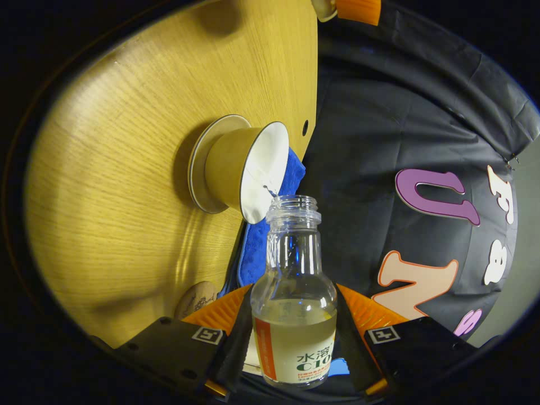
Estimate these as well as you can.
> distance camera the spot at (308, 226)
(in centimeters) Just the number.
10.9
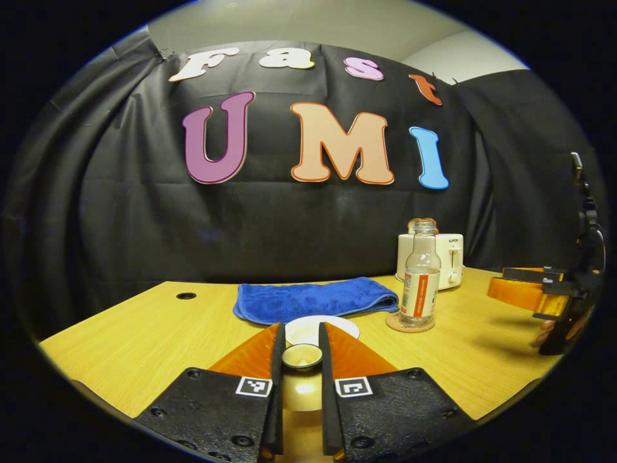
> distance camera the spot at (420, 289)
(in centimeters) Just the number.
27.1
